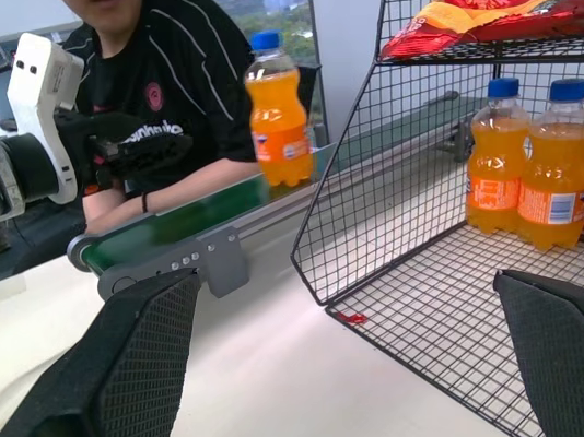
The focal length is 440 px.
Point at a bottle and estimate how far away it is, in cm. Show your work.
Position in the image: (559, 176)
Opposite edges: (546, 249), (572, 78)
Span in pixels = √((572 - 546)² + (249 - 78)²) = 173 px
Real span ≈ 15.7 cm
Depth = focal length · real span / span in pixels = 440 · 15.7 / 173 = 39.9 cm
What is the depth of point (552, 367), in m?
0.078
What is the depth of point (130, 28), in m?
0.772
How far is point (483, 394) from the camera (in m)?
0.298
